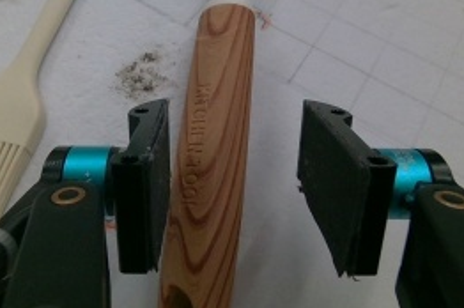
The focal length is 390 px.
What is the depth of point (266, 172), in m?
0.13
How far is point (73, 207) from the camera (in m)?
0.06
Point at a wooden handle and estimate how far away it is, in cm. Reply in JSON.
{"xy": [199, 255], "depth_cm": 10.0}
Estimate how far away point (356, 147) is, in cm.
7.6
